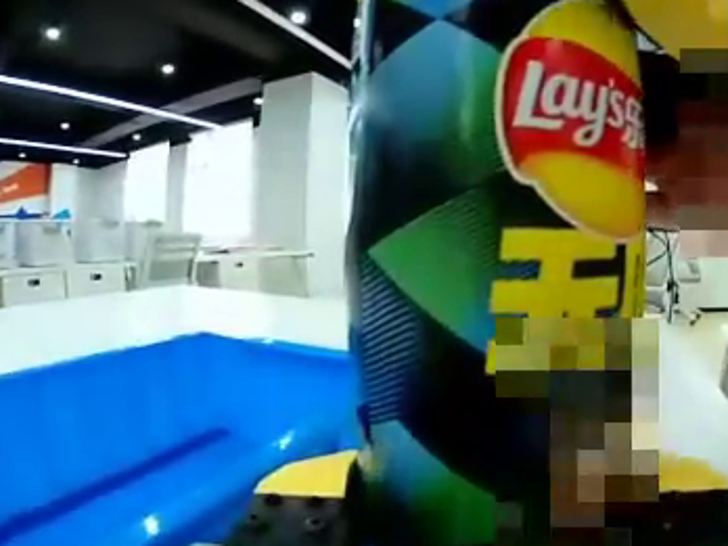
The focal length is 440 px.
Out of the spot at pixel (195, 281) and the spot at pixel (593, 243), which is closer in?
spot at pixel (593, 243)
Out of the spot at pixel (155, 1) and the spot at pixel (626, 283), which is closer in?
spot at pixel (626, 283)
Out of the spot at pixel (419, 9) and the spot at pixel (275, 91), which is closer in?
spot at pixel (419, 9)
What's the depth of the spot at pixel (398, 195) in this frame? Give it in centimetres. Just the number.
7.1
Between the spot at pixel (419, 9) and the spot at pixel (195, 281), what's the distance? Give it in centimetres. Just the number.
294.9
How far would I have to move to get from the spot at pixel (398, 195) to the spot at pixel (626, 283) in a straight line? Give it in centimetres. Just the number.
4.2
